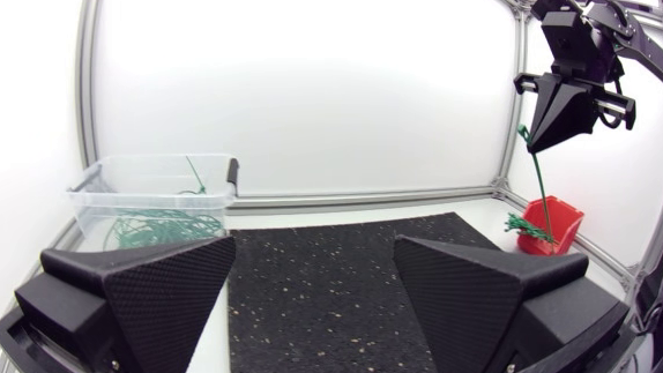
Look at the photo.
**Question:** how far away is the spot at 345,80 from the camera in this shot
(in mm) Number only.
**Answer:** 594

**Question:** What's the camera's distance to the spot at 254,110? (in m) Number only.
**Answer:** 0.556

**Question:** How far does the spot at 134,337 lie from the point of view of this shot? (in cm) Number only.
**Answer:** 4.4

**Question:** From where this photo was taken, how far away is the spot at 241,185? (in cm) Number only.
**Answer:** 61.8

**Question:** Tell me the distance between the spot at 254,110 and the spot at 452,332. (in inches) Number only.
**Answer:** 22.6

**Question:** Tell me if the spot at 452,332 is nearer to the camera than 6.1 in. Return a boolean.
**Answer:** true

